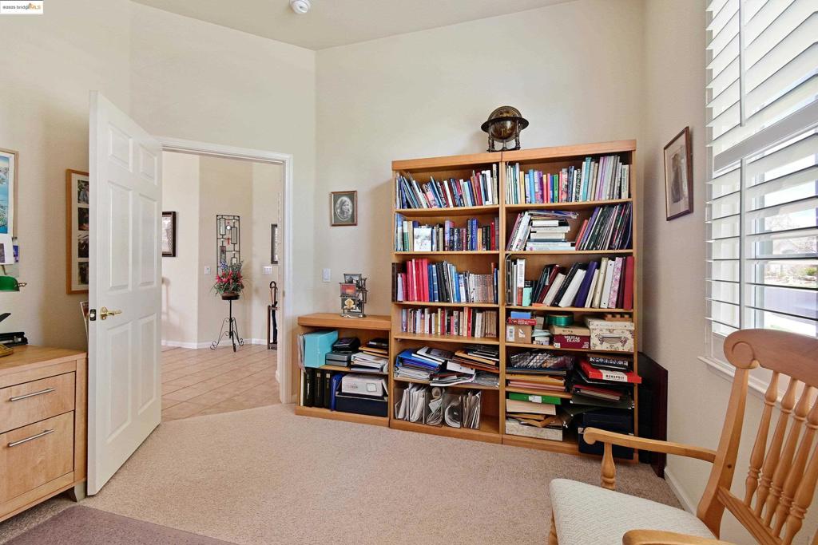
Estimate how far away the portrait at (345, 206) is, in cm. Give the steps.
Edge pixels: (343, 191), (343, 226)
Physical span ≈ 29.8 cm
Apparent span = 226 - 191 = 35 px
Focal length ≈ 340 px
Depth = focal length · physical span / apparent span = 340 · 29.8 / 35 = 289.5 cm
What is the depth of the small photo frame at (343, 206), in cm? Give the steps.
Edge pixels: (343, 191), (343, 226)
Physical span ≈ 29.8 cm
Apparent span = 226 - 191 = 35 px
Depth = focal length · physical span / apparent span = 340 · 29.8 / 35 = 289.5 cm
